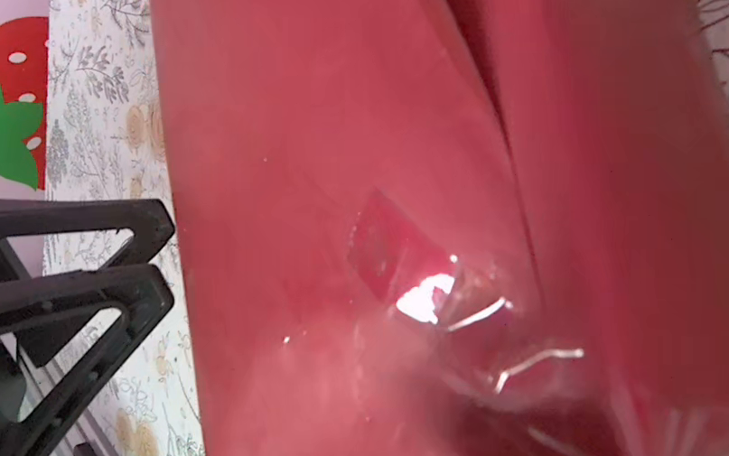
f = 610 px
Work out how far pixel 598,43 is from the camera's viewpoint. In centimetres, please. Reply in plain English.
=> It's roughly 10 centimetres from the lens.
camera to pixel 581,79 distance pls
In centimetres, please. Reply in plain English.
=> About 9 centimetres.
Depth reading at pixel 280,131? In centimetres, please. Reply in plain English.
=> Somewhere near 13 centimetres.
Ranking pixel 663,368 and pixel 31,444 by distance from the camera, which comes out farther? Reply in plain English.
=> That's pixel 31,444.
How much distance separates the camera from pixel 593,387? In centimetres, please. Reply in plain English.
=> It's 9 centimetres away.
